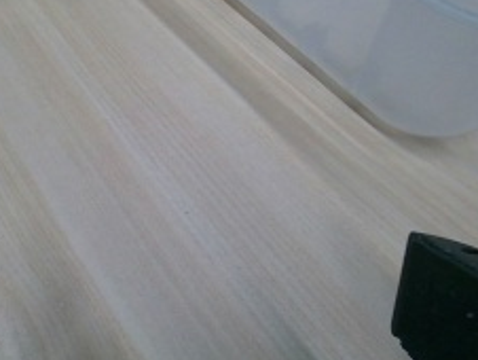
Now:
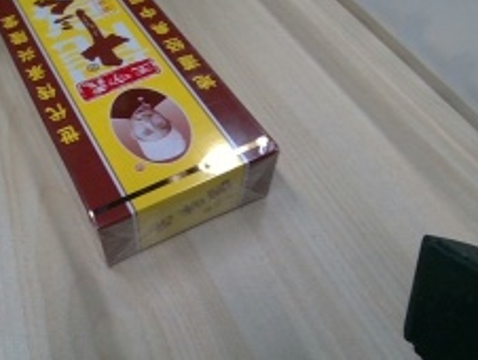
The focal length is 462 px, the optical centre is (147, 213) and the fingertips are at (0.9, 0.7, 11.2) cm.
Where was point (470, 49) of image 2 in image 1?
[319, 18]
